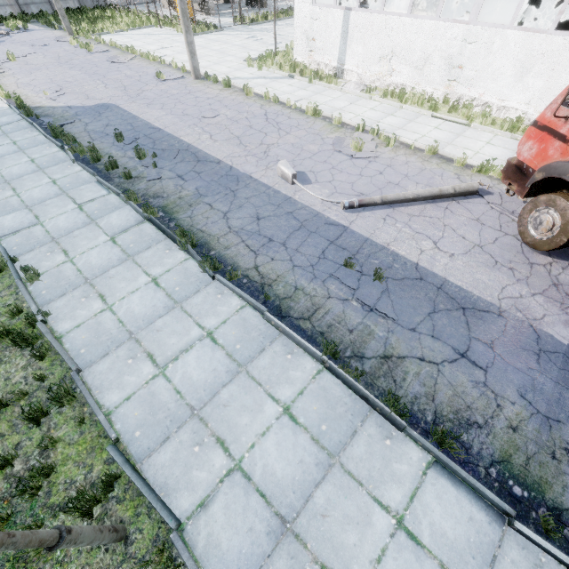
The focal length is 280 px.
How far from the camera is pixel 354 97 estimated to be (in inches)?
540

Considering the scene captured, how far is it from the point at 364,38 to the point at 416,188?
10.4 m

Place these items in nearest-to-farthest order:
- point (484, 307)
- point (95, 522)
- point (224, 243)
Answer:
point (95, 522)
point (484, 307)
point (224, 243)

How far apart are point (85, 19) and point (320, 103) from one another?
28.5 meters

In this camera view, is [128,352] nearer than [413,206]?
Yes

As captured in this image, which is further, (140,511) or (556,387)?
(556,387)

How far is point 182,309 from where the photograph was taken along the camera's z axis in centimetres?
577

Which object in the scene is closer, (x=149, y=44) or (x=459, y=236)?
(x=459, y=236)

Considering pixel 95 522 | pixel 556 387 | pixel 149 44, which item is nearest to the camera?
pixel 95 522

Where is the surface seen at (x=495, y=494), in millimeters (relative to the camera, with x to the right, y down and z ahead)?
(2838, 2826, 3824)

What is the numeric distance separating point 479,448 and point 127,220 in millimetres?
8822

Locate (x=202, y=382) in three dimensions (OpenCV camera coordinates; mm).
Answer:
(-1391, 1662, 4812)

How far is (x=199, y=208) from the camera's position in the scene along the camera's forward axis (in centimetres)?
798

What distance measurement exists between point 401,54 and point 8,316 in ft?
57.1

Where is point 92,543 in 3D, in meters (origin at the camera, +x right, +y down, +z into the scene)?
(-2.02, 2.72, 2.99)

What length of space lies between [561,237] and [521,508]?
543 centimetres

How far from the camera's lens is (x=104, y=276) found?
6352 millimetres

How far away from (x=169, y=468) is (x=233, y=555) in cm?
135

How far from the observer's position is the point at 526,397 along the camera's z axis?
4637 mm

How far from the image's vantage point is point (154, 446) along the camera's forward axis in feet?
13.8

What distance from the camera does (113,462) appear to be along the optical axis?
13.4 feet

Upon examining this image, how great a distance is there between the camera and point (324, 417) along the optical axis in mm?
4453

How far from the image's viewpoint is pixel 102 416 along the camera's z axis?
4.34 metres
